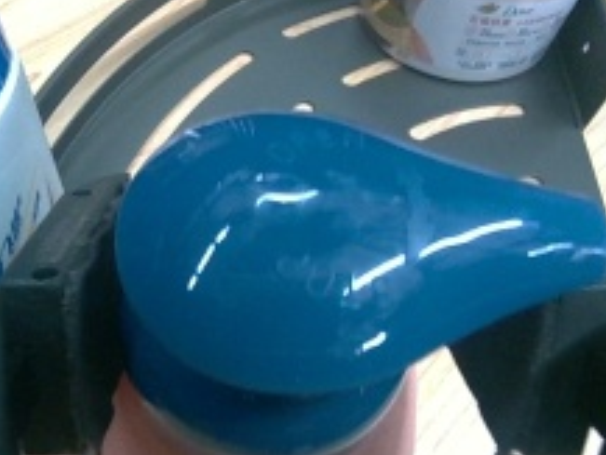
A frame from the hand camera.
Order point [129, 96] and point [188, 397] by distance to the camera: which is closest? point [188, 397]
Estimate depth: point [462, 397]. I need it in centimeters. 20.8
Judging from the image, how far is point [129, 96] from point [4, 4] (centimeters)? 9.3
What's the range from the camera to point [370, 15] (centimeters)? 28.6
Ranking point [537, 60] and point [110, 93] by distance from the camera, which comes out farther? point [537, 60]
From point [462, 397], how far is point [110, 93] (centimeters)? 18.0
Checking: how far is point [4, 4] from my camera right now (centimeters)? 28.0
need distance point [188, 397] to point [537, 60]
I need it in centimeters. 27.3
